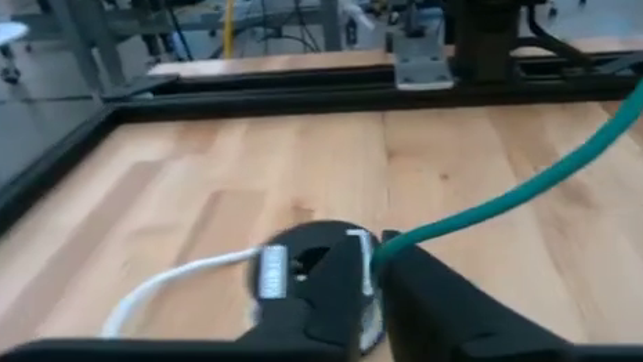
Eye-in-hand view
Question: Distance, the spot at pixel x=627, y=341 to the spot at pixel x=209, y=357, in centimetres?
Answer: The distance is about 22.6 centimetres.

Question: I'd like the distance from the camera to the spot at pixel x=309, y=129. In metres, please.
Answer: The camera is 0.405 metres from the spot at pixel x=309, y=129.

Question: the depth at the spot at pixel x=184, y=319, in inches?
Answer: About 9.3 inches.

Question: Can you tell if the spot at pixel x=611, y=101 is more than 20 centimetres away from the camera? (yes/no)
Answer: yes

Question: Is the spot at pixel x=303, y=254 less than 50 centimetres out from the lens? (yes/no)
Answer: yes

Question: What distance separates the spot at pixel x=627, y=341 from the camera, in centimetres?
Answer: I'd estimate 19.7 centimetres.

